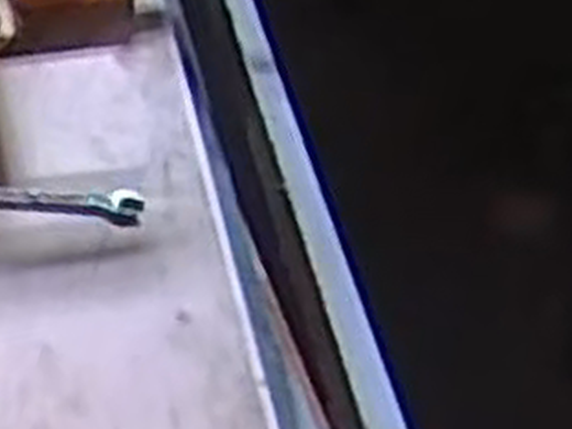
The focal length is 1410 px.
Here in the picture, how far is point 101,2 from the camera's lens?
0.990m

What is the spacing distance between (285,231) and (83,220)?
0.125m

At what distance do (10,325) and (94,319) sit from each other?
48mm

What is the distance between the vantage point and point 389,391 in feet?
2.516

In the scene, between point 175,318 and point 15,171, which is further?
point 15,171

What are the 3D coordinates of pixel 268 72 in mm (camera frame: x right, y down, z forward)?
(-13, -104, 1029)

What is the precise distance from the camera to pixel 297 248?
0.859 meters

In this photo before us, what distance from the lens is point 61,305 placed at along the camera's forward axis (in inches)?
31.26

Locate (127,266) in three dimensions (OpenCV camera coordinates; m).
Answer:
(-0.094, 0.031, 0.830)

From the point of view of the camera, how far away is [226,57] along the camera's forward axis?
100.3cm

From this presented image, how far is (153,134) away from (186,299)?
0.151 metres

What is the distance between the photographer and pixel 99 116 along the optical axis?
92.9 cm

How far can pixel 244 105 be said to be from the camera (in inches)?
38.75

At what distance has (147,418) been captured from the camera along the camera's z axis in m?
0.740

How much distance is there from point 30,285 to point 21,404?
0.296ft

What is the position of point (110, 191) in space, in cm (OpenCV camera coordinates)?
(-10.9, -1.4, 87.0)

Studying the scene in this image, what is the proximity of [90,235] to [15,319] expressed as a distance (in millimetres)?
85

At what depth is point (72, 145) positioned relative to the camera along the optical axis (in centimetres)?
90.8

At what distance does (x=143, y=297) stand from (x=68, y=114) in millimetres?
174
